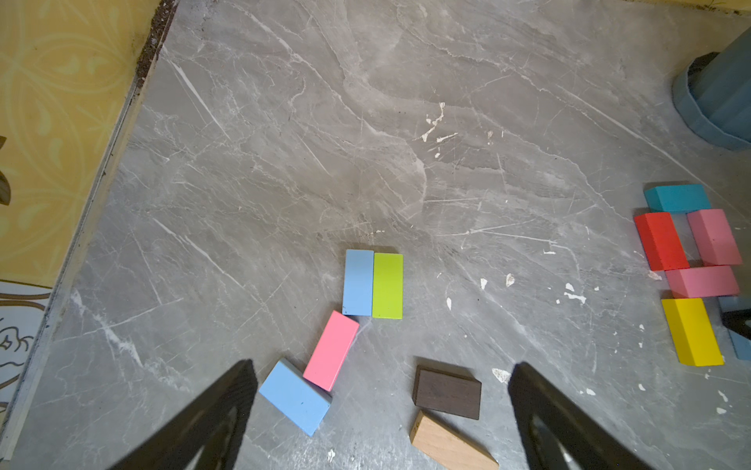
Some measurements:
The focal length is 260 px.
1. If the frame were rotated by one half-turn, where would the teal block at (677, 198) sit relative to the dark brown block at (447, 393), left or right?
left
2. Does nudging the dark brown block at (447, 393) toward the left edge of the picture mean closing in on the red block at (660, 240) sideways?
no
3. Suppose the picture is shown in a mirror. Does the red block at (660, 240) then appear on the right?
no
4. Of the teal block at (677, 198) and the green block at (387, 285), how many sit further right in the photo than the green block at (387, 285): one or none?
one
